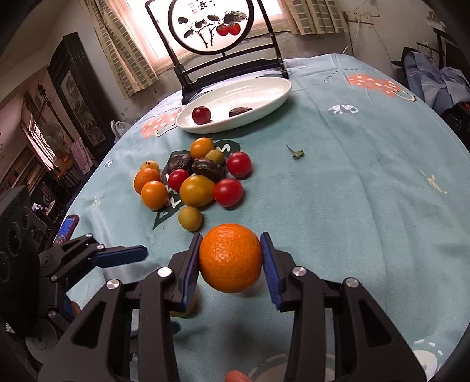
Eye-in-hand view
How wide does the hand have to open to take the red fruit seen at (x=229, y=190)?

approx. 3.0 centimeters

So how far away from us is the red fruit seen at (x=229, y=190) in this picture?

approx. 17.9 centimeters

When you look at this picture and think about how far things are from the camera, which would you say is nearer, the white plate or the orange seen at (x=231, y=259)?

the orange

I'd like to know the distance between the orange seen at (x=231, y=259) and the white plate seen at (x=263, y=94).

approx. 37.6 centimeters

